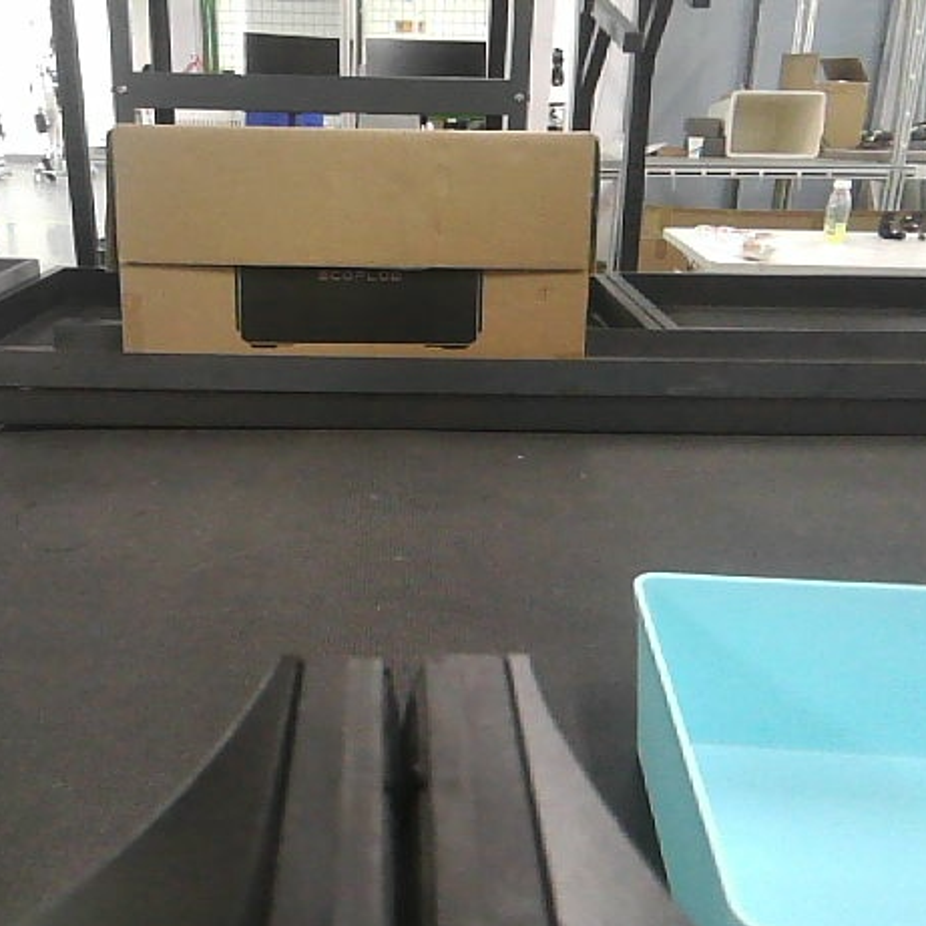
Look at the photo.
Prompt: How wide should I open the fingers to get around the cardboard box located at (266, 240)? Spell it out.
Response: twenty-two centimetres

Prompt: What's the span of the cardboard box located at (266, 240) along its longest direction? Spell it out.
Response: forty-seven centimetres

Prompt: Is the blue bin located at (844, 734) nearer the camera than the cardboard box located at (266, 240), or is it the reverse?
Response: the blue bin

